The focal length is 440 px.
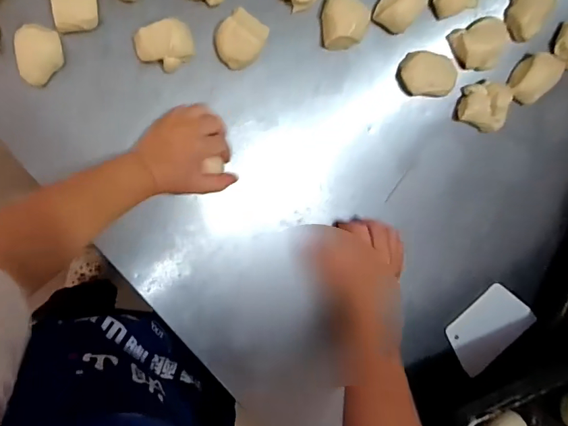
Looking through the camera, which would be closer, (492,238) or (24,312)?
(24,312)

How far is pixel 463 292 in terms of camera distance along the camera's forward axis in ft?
2.35

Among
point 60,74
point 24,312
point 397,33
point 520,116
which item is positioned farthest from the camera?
point 520,116

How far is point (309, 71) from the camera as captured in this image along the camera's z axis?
23.91 inches

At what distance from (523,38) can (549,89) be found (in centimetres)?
8.2

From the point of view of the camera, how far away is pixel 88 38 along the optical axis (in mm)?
518

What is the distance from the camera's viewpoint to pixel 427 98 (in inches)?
25.53

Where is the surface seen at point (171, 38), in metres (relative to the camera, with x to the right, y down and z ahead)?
(-0.139, -0.213, 0.526)

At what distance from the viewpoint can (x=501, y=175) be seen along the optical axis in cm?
70.7

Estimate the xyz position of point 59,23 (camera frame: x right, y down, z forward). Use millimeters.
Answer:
(-268, -226, 494)

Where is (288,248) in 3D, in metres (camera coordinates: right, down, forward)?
(0.003, 0.052, 0.645)

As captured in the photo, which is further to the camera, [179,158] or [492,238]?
[492,238]

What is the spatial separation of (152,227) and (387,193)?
1.125ft

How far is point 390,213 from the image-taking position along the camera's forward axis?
68.2 cm

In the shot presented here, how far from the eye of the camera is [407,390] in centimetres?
53.3

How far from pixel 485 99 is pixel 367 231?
0.773 ft

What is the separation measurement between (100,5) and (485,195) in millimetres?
596

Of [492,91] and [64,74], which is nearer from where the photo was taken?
[64,74]

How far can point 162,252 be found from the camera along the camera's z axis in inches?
22.90

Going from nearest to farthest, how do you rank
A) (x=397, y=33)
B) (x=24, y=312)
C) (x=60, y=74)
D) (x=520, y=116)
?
(x=24, y=312)
(x=60, y=74)
(x=397, y=33)
(x=520, y=116)

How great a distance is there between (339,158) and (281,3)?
0.22 m

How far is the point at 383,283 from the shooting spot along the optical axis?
0.67 meters

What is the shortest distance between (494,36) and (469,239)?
0.927 feet
